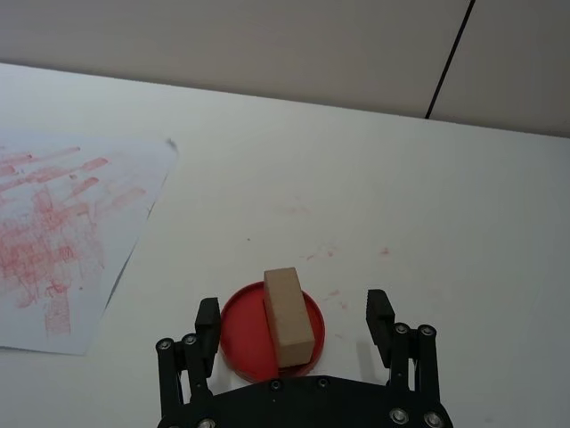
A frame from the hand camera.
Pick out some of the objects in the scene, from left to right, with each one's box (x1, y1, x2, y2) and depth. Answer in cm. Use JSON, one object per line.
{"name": "white paper sheet", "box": [0, 130, 176, 354], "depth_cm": 27.4}
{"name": "red round lid", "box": [221, 282, 325, 382], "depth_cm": 19.9}
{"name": "brown wooden block", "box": [265, 268, 314, 368], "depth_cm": 18.1}

